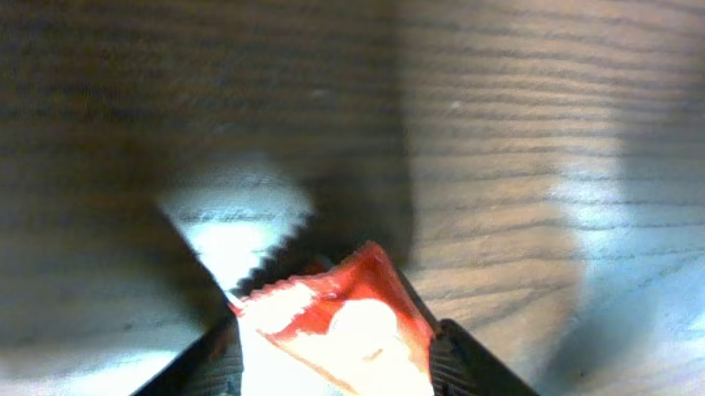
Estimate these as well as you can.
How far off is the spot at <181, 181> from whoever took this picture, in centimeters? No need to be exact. 7cm.
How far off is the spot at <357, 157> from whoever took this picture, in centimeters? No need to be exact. 9cm.
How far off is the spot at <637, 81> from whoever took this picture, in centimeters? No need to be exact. 11cm.
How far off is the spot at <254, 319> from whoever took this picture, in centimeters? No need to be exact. 9cm.
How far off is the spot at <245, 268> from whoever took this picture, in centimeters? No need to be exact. 9cm.
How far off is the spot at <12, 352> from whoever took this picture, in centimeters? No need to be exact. 8cm.
